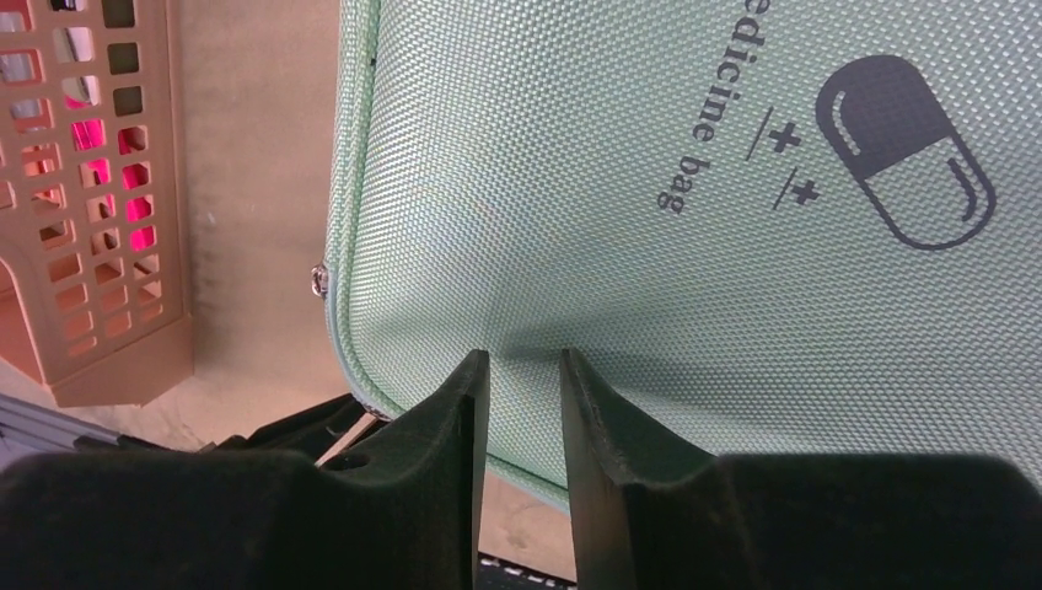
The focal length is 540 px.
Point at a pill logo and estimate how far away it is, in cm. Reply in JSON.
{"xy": [884, 122], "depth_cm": 9.7}
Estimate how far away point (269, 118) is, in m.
0.259
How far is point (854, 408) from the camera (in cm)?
11.8
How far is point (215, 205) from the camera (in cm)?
30.4
